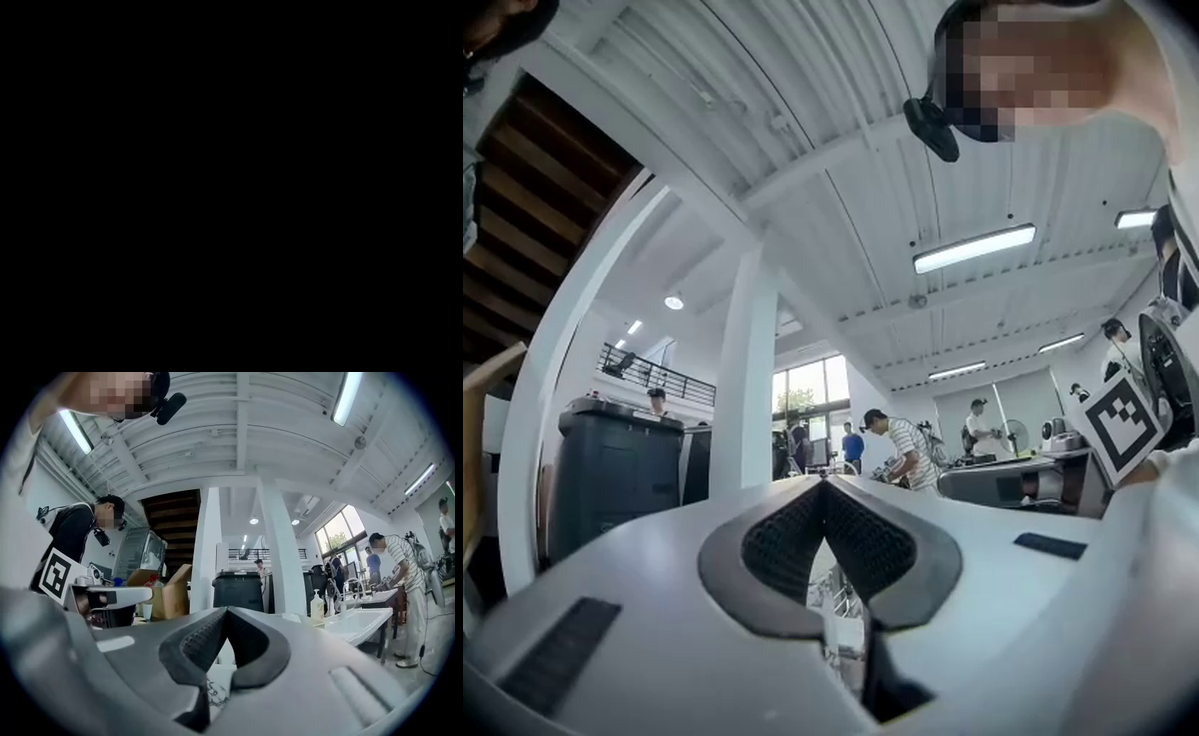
### I'd like the distance from the camera to the spot at pixel 205,552. Report lengths in millimeters. Use a full sentence.
The distance from the camera to the spot at pixel 205,552 is 1340mm.

### Estimate the camera's range to the pump bottle at 317,607. Report lengths in millimeters. Use a full sentence.
In camera coordinates, the pump bottle at 317,607 has a depth of 640mm.

### Tell me whether the dark bin at 238,588 is closer to the camera than the spot at pixel 296,553. Return a boolean.
false

### Guess how far the spot at pixel 305,522 is from the lens. Report lengths in millimeters. Answer in a sentence.
The distance between the camera and the spot at pixel 305,522 comes out to 5709mm.

### Distance from camera to the spot at pixel 284,474 minus distance to the spot at pixel 161,590: what is it in millimeters? Use a full sentence.
The distance from the camera to the spot at pixel 284,474 exceeds that to the spot at pixel 161,590 by 533mm.

### Of the two, the spot at pixel 227,567 and the spot at pixel 313,604, which is closest to the camera? Use a full sentence.
The nearer to the camera, of the spot at pixel 227,567 and the spot at pixel 313,604, is the spot at pixel 313,604.

### how far is the pump bottle at 317,607 from the spot at pixel 284,474 in real life
Report lengths in millimeters. Use a full sentence.
Between the spot at pixel 284,474 and the pump bottle at 317,607, the distance is 1838mm.

